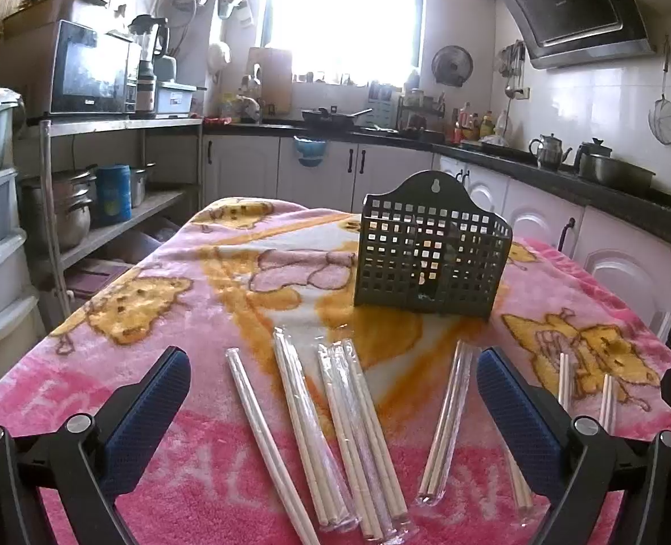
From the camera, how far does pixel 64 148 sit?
1038 mm

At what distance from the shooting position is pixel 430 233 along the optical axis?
0.384m

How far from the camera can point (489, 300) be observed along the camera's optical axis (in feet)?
1.316

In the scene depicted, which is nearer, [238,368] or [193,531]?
[193,531]

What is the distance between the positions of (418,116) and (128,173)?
5.928ft

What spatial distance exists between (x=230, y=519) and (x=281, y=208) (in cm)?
68.0

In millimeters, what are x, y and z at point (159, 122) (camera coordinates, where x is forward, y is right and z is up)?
(1159, -690, 581)

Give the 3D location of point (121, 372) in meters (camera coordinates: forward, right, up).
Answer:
(0.259, -0.187, -0.090)

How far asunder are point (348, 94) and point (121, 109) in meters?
1.611

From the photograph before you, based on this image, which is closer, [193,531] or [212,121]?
[193,531]

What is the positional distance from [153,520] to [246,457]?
8.1 cm

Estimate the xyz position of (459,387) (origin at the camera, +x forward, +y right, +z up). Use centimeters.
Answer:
(29.3, 11.2, -10.5)

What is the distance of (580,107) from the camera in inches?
48.19

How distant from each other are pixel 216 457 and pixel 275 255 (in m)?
0.363

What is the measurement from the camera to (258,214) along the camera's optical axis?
29.08 inches

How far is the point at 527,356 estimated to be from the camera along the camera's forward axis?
34.1cm

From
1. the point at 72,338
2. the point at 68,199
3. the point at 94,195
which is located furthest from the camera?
the point at 94,195

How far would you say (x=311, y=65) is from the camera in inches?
83.89

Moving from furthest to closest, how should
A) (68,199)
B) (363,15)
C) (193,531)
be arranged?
(363,15), (68,199), (193,531)

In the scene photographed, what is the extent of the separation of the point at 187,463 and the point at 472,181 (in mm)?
1402

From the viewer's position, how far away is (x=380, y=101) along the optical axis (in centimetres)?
216.0

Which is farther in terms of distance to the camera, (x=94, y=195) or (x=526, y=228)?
(x=94, y=195)

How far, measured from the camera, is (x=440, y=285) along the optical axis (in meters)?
0.403
